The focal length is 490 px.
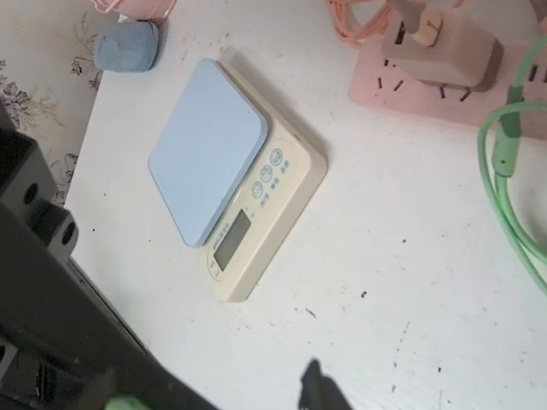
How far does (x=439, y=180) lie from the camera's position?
309 mm

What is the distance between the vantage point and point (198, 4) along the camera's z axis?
1.733 feet

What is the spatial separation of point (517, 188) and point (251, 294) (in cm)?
20.4

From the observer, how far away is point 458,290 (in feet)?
0.96

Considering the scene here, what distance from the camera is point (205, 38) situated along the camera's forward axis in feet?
1.66

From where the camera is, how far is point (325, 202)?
0.36 metres

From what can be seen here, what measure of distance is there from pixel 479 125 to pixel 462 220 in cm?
5.1

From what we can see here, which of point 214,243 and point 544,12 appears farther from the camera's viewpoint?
point 214,243

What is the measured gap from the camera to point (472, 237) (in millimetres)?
292

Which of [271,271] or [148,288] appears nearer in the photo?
[271,271]

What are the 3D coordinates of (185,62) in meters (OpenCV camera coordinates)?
(-0.100, -0.151, 0.527)

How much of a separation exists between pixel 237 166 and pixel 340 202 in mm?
85

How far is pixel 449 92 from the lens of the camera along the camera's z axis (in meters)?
0.28

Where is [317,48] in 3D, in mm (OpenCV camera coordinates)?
(34, -119, 389)

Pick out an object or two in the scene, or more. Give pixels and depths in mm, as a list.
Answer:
- pink power strip (379, 88): 314 mm

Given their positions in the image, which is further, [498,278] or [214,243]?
[214,243]

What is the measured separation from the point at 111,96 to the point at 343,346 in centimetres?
46.7

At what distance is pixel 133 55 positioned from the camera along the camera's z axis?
569 mm
